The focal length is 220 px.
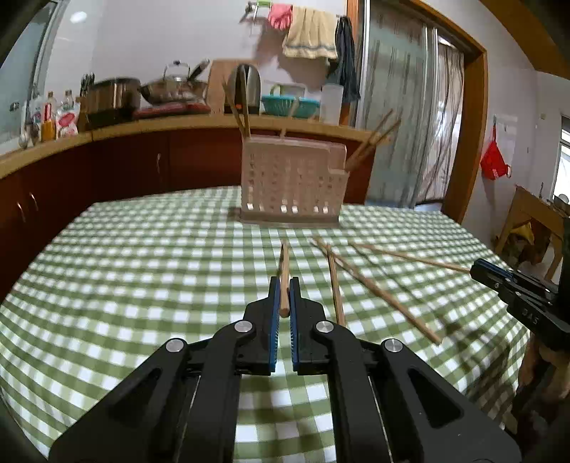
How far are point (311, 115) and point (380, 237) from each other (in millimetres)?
790

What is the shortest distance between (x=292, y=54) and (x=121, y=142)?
945 mm

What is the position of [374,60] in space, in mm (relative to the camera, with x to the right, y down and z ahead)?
(686, -1298, 1203)

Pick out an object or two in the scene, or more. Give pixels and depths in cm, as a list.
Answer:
- basket [292, 178]: 34.5 cm
- table [143, 267]: 24.1 cm
- counter [150, 125]: 56.8 cm

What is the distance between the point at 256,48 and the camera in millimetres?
916

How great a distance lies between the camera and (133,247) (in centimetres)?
27.6

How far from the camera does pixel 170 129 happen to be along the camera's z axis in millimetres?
599

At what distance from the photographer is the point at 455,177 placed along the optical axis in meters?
1.669

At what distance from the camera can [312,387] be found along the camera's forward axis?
142mm

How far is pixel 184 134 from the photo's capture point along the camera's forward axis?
0.615m

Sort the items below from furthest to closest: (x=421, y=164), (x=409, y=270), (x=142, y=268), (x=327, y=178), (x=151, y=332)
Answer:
(x=421, y=164), (x=327, y=178), (x=409, y=270), (x=142, y=268), (x=151, y=332)

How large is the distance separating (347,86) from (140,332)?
1.309 meters

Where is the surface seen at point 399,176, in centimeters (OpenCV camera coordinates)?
(96.8, -45.0, 164.8)

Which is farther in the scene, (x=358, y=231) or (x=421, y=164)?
(x=421, y=164)

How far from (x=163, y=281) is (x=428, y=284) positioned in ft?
1.178

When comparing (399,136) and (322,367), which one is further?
(399,136)

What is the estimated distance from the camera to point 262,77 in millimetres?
1009

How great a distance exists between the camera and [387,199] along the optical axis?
175.9 centimetres
